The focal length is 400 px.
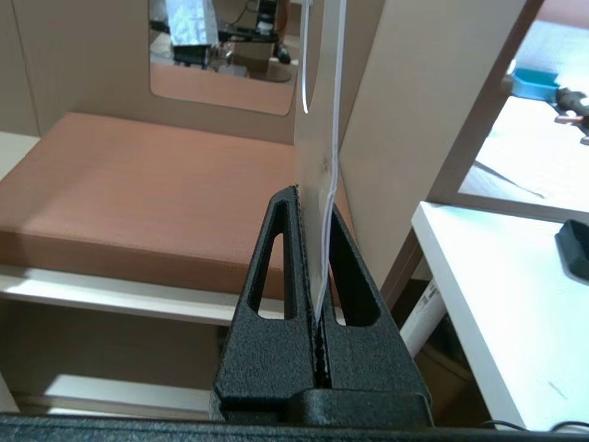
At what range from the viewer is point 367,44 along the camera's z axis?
876 millimetres

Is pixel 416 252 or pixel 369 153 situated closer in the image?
pixel 416 252

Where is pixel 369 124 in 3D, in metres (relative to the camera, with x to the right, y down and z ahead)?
(0.148, -0.194, 0.815)

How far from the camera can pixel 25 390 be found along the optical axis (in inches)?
32.67

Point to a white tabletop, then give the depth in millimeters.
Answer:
[512,295], 423 millimeters

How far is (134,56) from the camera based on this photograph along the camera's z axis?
85.6 cm

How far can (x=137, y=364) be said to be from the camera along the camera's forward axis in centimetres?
93.1

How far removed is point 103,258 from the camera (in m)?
0.646

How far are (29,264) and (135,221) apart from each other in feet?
0.653

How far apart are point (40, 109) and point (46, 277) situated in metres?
0.493

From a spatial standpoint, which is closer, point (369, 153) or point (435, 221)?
point (435, 221)

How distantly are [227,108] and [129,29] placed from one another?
0.270 m

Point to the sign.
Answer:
(319,148)

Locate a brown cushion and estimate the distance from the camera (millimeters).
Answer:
(138,189), 743 millimeters

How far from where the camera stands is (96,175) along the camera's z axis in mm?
747

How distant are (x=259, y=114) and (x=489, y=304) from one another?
716 millimetres

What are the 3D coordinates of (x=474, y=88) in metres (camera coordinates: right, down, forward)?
(0.195, -0.144, 0.446)

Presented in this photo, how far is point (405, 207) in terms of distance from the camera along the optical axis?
58.3 centimetres

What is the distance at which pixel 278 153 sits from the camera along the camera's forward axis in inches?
37.84

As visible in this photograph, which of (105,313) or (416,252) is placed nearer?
(416,252)
